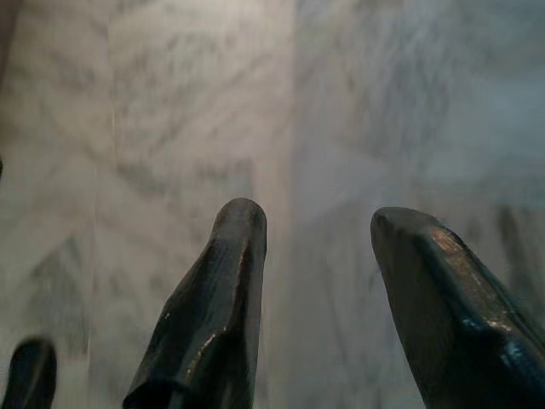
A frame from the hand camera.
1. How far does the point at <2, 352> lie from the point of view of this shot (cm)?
58 cm
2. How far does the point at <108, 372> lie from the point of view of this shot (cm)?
58 cm
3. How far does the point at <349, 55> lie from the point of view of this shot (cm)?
80 cm
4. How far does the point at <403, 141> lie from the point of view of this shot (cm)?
77 cm
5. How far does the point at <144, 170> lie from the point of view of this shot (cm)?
67 cm
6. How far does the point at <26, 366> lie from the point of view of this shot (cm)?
56 cm
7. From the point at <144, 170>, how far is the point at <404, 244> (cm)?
66 cm
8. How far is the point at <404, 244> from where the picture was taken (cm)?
8 cm
